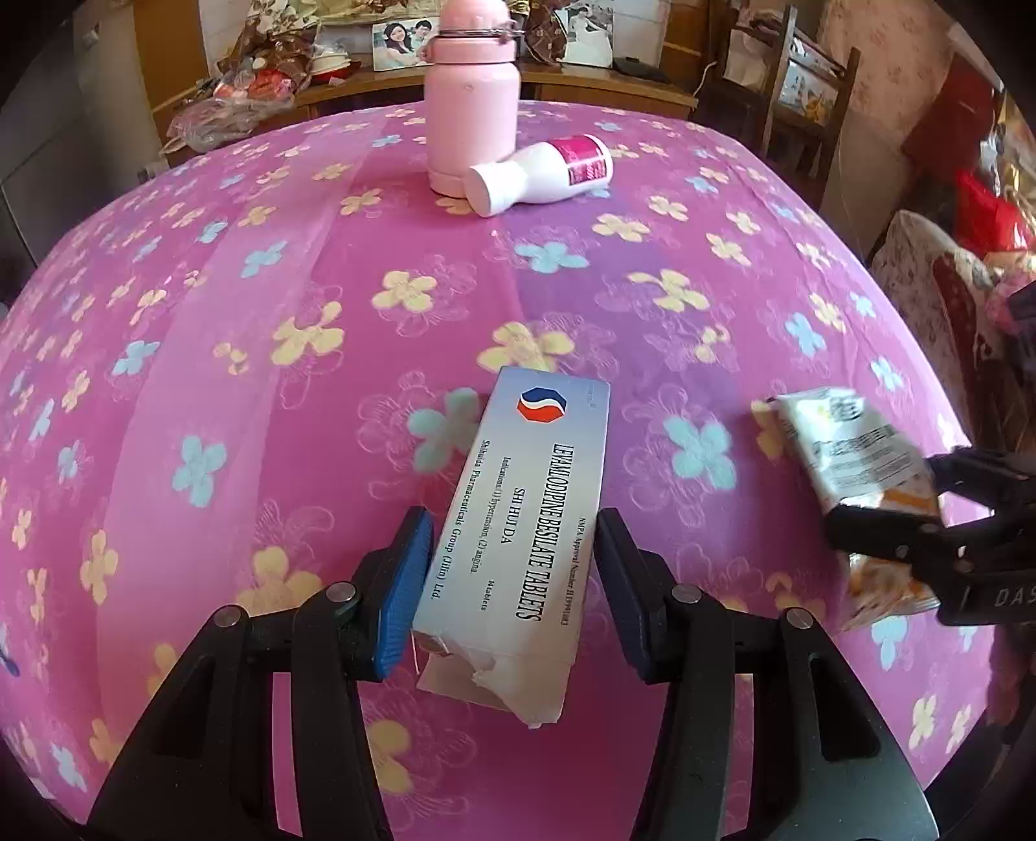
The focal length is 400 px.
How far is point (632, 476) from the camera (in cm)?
15.9
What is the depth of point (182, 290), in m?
0.217
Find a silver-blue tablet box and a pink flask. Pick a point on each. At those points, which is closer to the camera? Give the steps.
Silver-blue tablet box: at (538, 486), depth ≈ 12.2 cm
Pink flask: at (471, 110), depth ≈ 20.7 cm
Comparison: 12.2 < 20.7
Closer: silver-blue tablet box
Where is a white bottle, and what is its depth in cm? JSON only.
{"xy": [544, 172], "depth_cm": 23.7}
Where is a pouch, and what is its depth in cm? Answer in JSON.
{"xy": [842, 440], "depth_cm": 14.9}
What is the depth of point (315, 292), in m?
0.211
